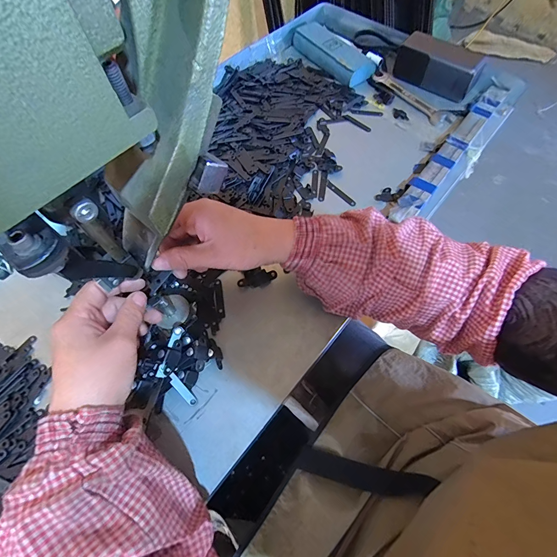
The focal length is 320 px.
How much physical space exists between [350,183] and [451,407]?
1.215 feet

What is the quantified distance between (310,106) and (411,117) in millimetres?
161

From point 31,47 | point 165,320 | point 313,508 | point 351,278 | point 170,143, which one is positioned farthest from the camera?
point 313,508

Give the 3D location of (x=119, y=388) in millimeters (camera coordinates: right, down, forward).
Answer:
(-122, 85, 246)

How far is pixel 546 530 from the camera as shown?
0.609 ft

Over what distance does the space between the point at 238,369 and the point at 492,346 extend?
248 millimetres

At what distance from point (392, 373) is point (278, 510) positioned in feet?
0.869

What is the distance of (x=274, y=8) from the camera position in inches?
47.00

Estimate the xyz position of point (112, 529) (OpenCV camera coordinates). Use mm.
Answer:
(-106, 160, 204)

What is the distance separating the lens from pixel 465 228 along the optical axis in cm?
153.8

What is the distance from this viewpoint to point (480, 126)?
470mm

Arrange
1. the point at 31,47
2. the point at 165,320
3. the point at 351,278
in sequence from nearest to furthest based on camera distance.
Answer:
the point at 31,47, the point at 351,278, the point at 165,320

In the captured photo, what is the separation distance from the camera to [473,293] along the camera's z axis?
30.1cm

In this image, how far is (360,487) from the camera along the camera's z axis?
42.2 centimetres

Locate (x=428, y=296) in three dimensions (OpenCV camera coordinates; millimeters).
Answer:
(149, 18, 310)

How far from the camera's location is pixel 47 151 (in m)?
0.130

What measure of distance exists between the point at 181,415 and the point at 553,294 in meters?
0.352

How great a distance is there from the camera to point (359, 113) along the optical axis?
1.664 feet

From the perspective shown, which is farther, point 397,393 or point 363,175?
point 397,393

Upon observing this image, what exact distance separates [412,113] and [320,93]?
0.502 feet

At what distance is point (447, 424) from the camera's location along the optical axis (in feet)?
1.475

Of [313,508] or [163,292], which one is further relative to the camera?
[313,508]
